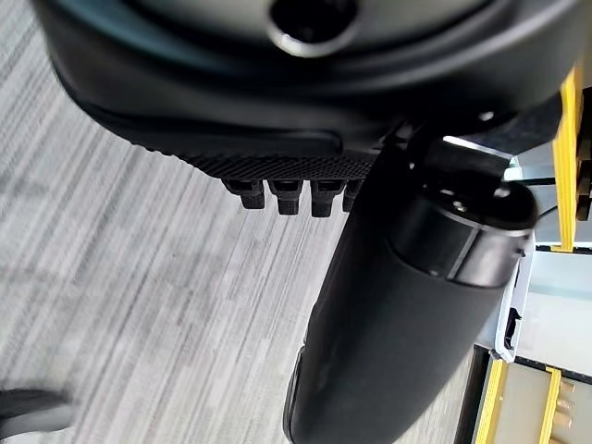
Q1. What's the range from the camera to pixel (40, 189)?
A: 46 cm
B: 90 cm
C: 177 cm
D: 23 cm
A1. A

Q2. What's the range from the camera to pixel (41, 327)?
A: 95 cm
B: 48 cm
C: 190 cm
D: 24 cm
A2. B

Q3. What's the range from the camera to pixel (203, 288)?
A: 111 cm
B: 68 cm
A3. B

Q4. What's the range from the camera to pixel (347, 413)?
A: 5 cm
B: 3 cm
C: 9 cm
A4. C

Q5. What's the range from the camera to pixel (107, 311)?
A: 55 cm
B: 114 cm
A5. A

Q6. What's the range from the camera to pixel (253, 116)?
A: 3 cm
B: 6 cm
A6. B

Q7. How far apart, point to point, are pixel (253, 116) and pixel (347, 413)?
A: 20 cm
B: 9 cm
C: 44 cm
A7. B

